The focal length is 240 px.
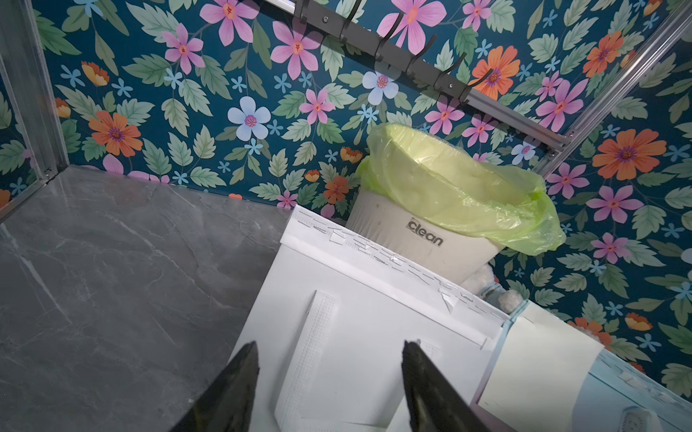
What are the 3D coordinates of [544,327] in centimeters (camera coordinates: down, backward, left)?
(12.0, -28.3, -24.7)

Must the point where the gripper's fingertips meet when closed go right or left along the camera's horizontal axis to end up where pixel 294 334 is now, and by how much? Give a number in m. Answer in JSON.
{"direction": "left", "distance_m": 0.039}

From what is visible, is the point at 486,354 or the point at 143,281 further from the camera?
the point at 143,281

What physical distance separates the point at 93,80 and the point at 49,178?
0.188 m

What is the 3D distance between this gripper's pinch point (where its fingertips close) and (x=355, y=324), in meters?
0.149

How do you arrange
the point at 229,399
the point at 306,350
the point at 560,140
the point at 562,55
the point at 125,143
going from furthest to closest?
the point at 560,140 > the point at 562,55 > the point at 125,143 > the point at 306,350 > the point at 229,399

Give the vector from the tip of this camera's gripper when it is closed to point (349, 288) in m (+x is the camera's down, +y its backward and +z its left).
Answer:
(0.014, -0.139, -0.015)

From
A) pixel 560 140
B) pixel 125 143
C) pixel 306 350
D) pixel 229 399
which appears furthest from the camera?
pixel 560 140

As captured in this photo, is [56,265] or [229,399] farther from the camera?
[56,265]

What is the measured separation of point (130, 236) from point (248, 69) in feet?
1.189

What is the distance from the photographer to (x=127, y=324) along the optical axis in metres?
0.325

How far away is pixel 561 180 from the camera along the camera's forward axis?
732 millimetres

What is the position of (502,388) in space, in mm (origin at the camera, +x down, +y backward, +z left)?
(184, -278, -195)

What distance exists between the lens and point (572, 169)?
710 millimetres

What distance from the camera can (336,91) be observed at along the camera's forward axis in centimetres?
53.5

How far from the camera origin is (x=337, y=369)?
0.235 metres

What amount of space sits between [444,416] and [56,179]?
67.6cm

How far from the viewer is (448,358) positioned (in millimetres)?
235

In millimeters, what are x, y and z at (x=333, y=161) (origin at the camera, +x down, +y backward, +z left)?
(-137, -631, 1)

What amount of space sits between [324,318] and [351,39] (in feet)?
1.487

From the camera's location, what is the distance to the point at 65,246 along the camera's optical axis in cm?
36.6

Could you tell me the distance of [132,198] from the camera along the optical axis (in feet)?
1.578

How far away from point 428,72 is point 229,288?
0.558 m

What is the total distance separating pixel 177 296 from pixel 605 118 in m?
1.088

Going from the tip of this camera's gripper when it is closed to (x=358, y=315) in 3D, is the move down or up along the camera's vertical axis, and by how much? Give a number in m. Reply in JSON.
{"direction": "down", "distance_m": 0.039}

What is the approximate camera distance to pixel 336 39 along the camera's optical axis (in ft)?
1.567
